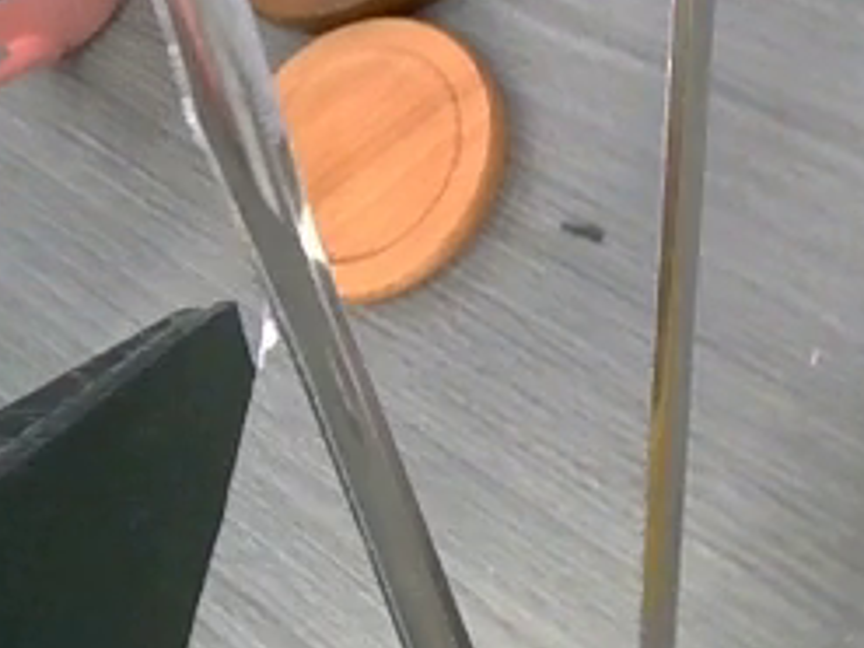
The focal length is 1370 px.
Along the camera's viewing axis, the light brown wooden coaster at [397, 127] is 40.4 cm out.
